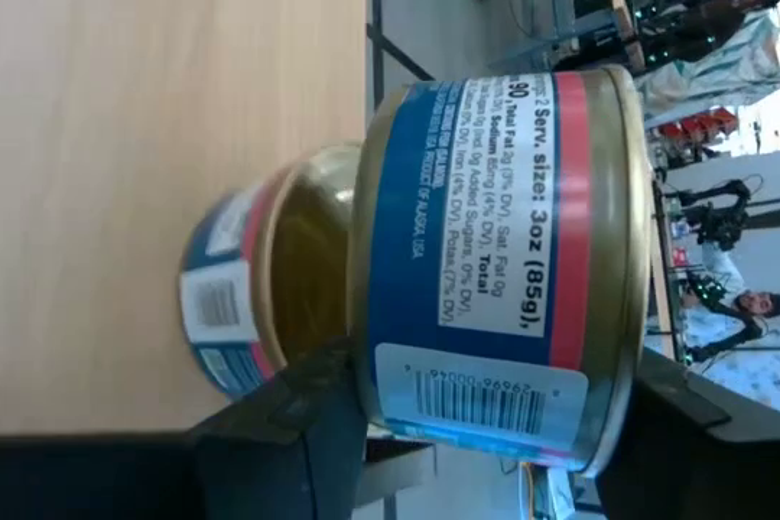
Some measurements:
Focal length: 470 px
Along its longest axis, the can at column 501, row 265 measures 67 mm.
In camera coordinates, the can at column 501, row 265 has a depth of 71 mm.
The span of the can at column 501, row 265 from edge to edge is 45 mm.
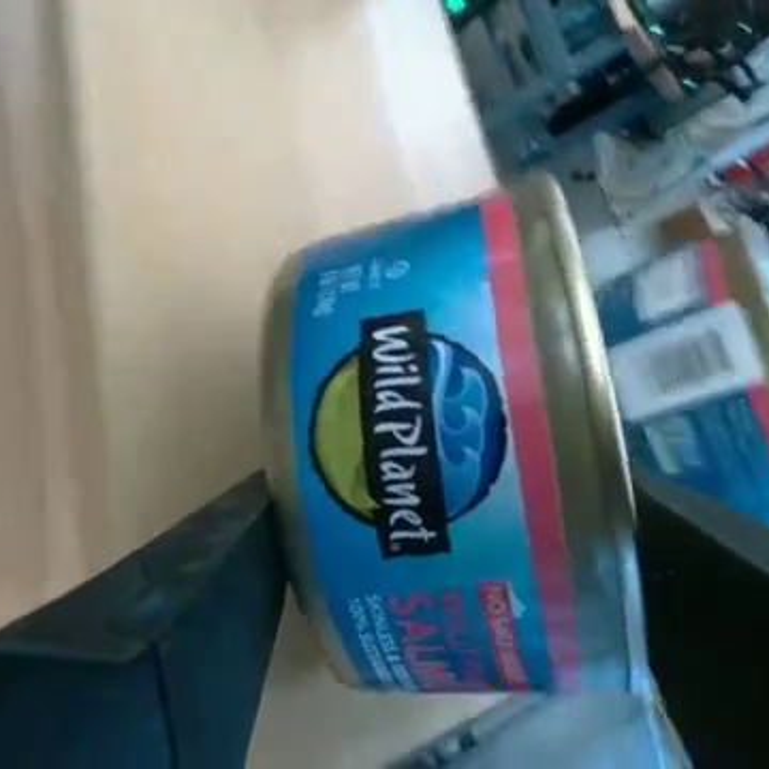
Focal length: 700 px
In camera coordinates, the can at column 449, row 462 has a depth of 83 mm.
